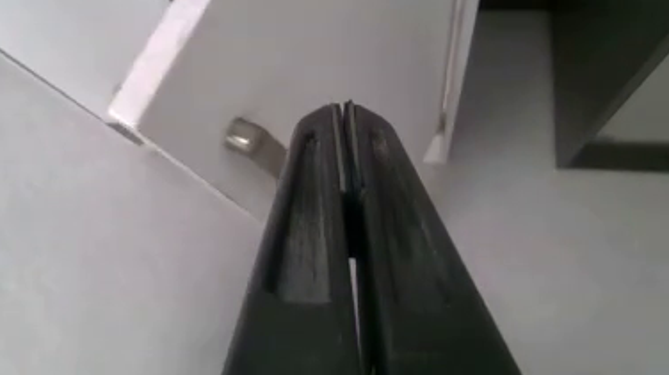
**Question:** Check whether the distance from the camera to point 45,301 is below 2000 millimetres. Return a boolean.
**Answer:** True

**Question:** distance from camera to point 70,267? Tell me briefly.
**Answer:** I'd say 1031 millimetres.

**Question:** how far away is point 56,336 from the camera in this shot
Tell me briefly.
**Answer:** Point 56,336 sits about 1019 millimetres away.

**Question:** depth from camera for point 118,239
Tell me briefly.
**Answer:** 1026 millimetres, roughly.

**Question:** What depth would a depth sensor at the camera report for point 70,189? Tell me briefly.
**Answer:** I'd estimate 1048 millimetres.

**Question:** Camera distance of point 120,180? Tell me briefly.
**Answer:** Somewhere near 1040 millimetres.

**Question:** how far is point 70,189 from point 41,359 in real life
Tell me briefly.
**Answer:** It comes to 306 millimetres.

